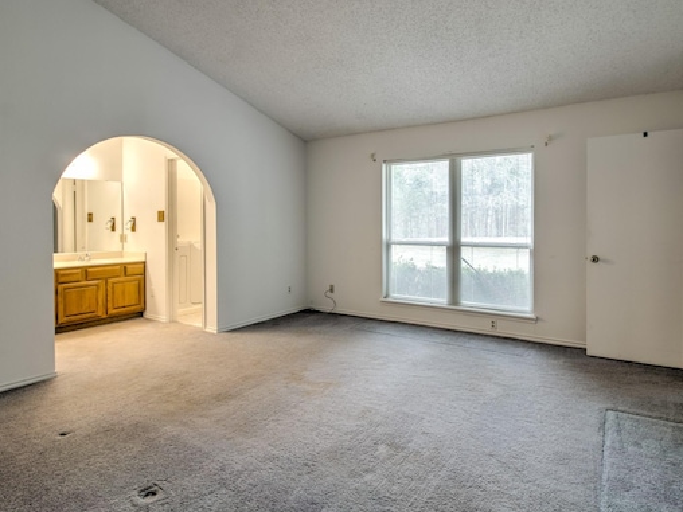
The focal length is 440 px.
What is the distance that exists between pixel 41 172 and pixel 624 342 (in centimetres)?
527

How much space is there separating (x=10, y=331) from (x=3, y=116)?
164cm

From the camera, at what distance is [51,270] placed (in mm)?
3577

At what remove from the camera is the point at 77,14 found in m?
3.62

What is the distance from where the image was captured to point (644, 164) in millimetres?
3920

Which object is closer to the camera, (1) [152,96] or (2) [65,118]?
(2) [65,118]

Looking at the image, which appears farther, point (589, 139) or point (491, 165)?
point (491, 165)

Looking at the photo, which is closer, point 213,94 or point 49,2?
point 49,2

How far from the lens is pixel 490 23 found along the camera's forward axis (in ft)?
11.1

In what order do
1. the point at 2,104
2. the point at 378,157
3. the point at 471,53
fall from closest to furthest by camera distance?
the point at 2,104, the point at 471,53, the point at 378,157

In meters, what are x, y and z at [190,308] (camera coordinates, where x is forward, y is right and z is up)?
(6.22, -2.18, -0.75)

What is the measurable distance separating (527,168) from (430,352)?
2.25 meters

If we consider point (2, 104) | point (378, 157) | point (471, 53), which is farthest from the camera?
point (378, 157)

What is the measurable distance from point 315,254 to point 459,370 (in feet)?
10.2

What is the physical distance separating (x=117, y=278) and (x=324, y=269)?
2742 mm

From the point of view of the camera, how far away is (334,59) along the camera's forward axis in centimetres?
417

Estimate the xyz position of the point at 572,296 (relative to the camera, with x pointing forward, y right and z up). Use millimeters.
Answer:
(4507, 2357, -412)

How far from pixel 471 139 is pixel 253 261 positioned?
3.01 m

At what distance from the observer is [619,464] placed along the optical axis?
2318mm

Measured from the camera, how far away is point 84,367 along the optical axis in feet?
12.5

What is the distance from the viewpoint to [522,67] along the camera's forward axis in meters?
3.92

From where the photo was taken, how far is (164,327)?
5.36 metres

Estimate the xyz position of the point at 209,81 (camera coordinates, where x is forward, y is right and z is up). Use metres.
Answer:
(4.82, -1.48, 1.95)
